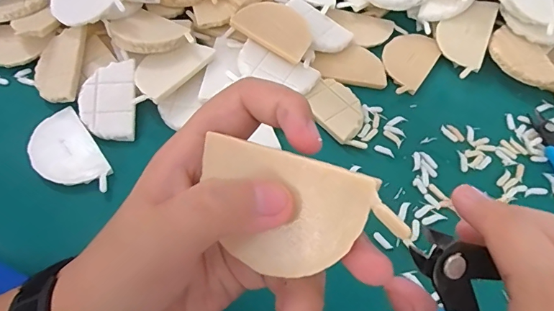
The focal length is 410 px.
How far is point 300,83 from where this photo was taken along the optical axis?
13.08 inches

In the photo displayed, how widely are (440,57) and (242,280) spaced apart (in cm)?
28.3

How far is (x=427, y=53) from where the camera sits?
374 millimetres

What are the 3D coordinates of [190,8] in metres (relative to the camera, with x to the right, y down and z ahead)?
(-0.079, -0.133, 0.369)

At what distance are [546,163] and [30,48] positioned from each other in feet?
1.37

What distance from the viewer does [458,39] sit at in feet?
1.23

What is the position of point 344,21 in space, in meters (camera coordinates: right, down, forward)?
(0.061, -0.123, 0.385)

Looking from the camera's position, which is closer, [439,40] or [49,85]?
[49,85]

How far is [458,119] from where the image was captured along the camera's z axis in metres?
0.34

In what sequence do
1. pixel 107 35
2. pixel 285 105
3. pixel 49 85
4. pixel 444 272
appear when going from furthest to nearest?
pixel 107 35
pixel 49 85
pixel 285 105
pixel 444 272

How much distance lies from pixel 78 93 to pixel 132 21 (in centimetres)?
7.8

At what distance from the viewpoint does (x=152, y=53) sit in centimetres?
33.2

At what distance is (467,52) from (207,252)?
0.985ft

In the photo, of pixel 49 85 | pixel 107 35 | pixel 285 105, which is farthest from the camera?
pixel 107 35

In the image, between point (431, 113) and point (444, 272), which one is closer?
point (444, 272)

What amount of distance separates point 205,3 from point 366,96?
0.533 ft

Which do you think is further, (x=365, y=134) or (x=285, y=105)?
(x=365, y=134)

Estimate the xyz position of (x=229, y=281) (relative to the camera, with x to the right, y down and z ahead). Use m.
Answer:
(-0.022, 0.058, 0.189)

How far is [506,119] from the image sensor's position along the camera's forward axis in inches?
13.76

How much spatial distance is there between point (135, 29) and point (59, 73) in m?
0.07

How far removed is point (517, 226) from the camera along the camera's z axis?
0.445 feet

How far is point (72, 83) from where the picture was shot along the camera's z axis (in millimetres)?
310

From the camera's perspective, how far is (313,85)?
13.23 inches
